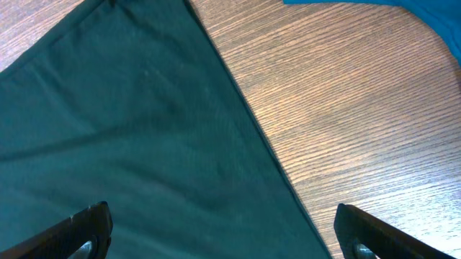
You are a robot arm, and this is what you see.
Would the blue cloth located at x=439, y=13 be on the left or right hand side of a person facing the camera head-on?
left
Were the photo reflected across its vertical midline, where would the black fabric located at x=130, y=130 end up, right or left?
right
